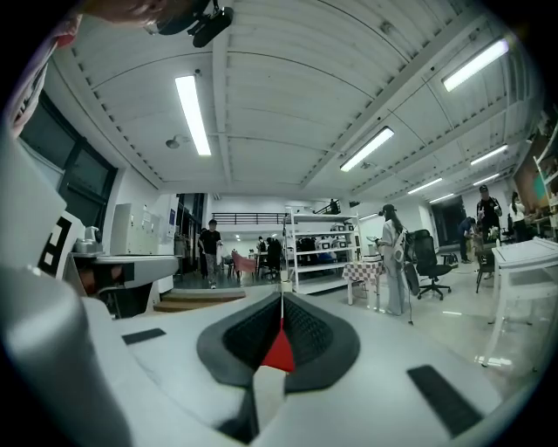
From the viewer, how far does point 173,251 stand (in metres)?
3.372

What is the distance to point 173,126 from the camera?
4.627ft

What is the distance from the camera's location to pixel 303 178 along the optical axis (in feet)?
11.175

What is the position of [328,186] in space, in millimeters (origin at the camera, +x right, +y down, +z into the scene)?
(1483, -1255, 3907)

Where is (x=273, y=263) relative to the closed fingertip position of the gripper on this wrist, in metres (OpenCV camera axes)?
(-0.246, 1.189, 4.275)

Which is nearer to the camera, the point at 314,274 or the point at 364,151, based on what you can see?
the point at 364,151

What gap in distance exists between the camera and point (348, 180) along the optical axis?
11.661 ft

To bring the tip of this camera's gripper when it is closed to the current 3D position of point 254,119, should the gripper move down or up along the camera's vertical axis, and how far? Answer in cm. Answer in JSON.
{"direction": "up", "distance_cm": 164.9}

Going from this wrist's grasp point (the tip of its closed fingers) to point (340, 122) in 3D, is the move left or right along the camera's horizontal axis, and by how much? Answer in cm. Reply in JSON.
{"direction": "right", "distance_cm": 96.5}

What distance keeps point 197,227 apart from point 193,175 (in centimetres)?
352.7

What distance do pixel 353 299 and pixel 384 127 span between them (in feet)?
10.014

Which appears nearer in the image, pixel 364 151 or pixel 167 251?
pixel 364 151

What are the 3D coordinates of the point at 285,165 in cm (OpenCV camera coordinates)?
(10.8, -138.7, 284.1)

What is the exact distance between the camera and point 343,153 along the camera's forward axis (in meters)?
2.170

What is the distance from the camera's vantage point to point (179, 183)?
286.5 cm

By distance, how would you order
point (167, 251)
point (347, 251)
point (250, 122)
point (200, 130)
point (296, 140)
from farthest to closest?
point (347, 251) > point (167, 251) > point (296, 140) > point (250, 122) > point (200, 130)

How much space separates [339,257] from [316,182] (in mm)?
2612

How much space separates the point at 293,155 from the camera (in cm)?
252.8

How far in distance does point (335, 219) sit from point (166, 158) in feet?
14.209

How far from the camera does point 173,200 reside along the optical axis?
3.506m

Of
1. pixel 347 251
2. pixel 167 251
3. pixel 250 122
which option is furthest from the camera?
pixel 347 251

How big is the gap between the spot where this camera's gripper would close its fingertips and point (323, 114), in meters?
2.368

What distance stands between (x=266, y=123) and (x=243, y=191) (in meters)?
1.892

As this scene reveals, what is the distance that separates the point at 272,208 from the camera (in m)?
5.773

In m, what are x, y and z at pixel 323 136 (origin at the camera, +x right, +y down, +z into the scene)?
(0.746, -1.589, 2.017)

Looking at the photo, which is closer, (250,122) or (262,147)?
(250,122)

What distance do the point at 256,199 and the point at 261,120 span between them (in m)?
4.058
